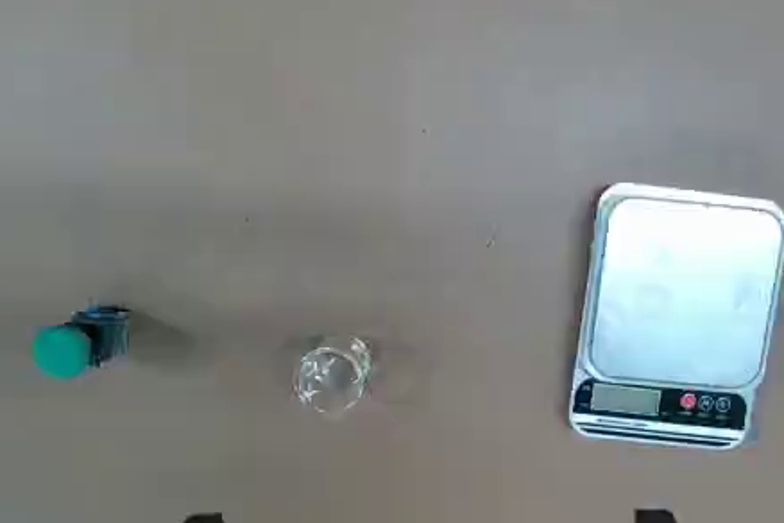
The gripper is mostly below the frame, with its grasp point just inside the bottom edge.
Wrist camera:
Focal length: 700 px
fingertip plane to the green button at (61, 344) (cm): 31.9
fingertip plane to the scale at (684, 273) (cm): 37.2
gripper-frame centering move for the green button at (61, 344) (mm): left by 279, down by 33
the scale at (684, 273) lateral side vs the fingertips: right
